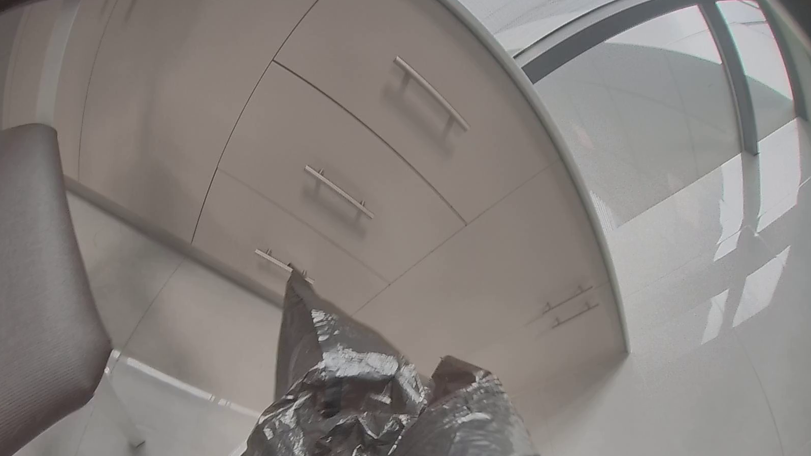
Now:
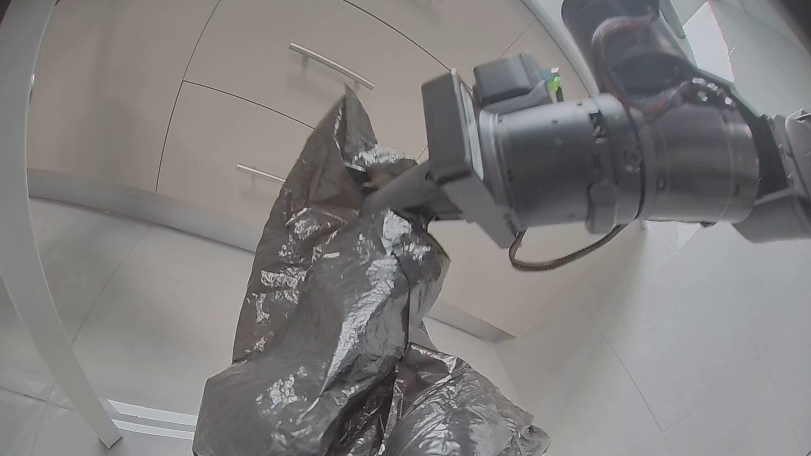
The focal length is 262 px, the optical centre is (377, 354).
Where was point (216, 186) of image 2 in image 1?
[241, 255]
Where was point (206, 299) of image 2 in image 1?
[219, 341]
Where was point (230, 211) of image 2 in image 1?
[250, 274]
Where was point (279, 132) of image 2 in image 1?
[294, 230]
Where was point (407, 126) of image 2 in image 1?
[402, 246]
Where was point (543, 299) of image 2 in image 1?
[512, 386]
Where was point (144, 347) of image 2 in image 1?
[169, 376]
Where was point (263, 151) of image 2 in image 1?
[280, 241]
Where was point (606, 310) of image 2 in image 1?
[564, 414]
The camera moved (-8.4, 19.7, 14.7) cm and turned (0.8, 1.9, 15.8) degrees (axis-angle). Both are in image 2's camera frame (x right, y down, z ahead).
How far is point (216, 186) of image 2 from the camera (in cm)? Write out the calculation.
Same point in image 1: (241, 255)
Lens distortion: too large to triangulate
Depth by eye ~ 40.5 cm
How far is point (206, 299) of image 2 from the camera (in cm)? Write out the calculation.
Same point in image 1: (219, 341)
Lens distortion: too large to triangulate
Depth by eye ~ 44.9 cm
